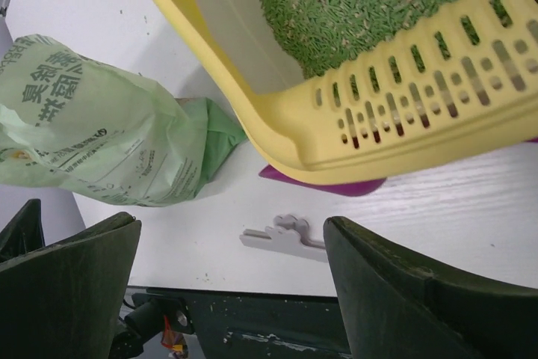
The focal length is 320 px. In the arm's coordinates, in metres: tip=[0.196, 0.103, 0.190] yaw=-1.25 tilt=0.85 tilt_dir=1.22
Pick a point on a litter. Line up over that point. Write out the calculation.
Litter: at (340, 31)
Going straight down, the gripper lands at: (326, 165)
Gap right in the image ≈ -0.034 m, after correcting for the viewing angle (in raw pixels, the point is right of the landing spot)
Gap up in the image ≈ 0.086 m
Image right, in the arm's axes = (cos(yaw), sin(yaw)) = (cos(-1.25), sin(-1.25)) = (0.315, -0.949)
Image up, in the arm's axes = (-sin(yaw), cos(yaw)) = (0.949, 0.315)
Move = gap right × image right + gap up × image up = -0.034 × (0.315, -0.949) + 0.086 × (0.949, 0.315) = (0.071, 0.059) m
Goal = tip + move = (0.196, 0.103) + (0.071, 0.059) = (0.267, 0.162) m
Distance to move = √(0.071² + 0.059²) = 0.092 m
Lined up to begin with (within 0.02 m)? 0.092 ≥ 0.02, so no
